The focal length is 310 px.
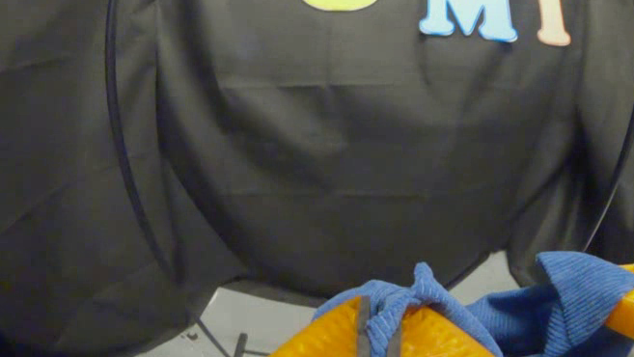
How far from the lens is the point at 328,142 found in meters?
0.649

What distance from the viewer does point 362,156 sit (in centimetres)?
65.2

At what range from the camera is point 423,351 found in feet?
0.288

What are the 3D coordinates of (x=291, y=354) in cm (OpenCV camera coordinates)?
(-1.2, 6.9, 9.1)

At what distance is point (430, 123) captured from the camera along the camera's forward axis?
610 mm

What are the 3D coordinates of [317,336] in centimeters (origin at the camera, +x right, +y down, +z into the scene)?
(-0.2, 6.8, 10.4)

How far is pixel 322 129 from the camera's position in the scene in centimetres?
64.3

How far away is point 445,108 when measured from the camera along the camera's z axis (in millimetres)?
599

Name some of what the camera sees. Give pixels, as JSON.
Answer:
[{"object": "blue garment", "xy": [526, 315]}]

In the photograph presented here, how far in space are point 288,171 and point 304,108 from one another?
0.528 feet

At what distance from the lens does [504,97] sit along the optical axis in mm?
577

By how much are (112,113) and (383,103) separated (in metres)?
0.505

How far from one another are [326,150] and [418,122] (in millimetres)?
206

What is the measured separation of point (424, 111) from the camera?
60.3 centimetres
